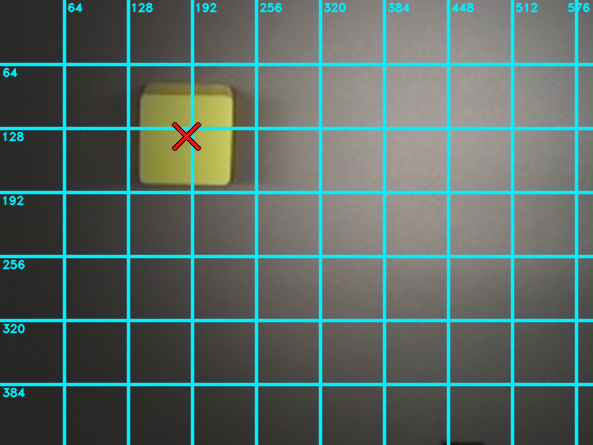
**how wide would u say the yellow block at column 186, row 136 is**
~5.1 centimeters

